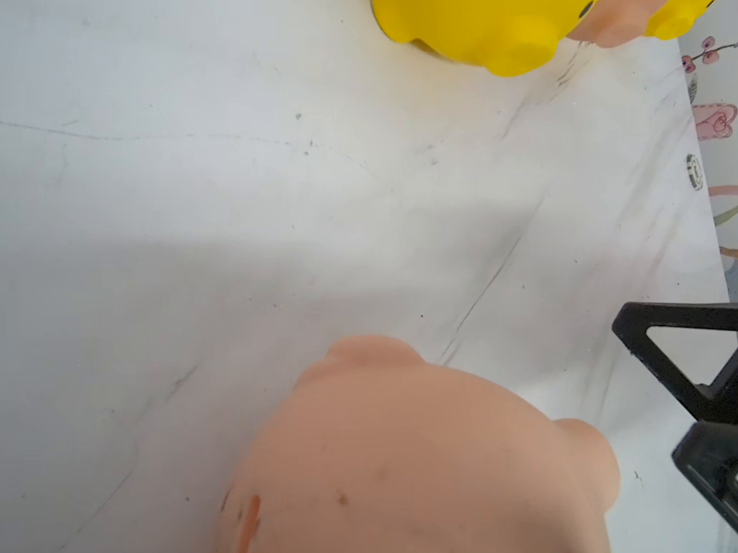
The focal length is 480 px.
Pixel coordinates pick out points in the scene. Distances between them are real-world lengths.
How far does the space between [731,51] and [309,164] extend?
27.63 inches

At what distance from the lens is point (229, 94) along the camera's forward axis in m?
0.18

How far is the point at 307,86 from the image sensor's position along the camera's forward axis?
8.03 inches

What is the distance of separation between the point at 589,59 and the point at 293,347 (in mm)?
371

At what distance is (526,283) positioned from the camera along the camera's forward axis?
0.930 ft

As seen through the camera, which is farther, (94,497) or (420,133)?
(420,133)

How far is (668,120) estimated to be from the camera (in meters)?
0.53

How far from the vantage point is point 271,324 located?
17.0 cm

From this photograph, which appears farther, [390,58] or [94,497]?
[390,58]

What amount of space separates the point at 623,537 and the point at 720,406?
13.9cm

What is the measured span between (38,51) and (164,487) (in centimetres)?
11.9

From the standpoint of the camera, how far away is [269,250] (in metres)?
0.18

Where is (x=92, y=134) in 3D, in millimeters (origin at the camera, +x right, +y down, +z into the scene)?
(-79, -38, 146)

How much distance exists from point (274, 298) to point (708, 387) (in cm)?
19.9

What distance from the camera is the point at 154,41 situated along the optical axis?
0.540ft

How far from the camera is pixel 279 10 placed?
202 millimetres

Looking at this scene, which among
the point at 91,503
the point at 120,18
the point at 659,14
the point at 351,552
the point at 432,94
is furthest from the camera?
the point at 659,14

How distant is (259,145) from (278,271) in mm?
44

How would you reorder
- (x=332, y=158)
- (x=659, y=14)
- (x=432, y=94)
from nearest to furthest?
1. (x=332, y=158)
2. (x=432, y=94)
3. (x=659, y=14)

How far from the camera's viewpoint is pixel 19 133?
135 mm

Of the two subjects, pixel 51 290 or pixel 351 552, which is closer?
pixel 351 552

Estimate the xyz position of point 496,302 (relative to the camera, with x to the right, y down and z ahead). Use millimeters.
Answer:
(69, 14, 261)

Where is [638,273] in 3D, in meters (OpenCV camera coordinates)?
(0.225, -0.001, 0.400)
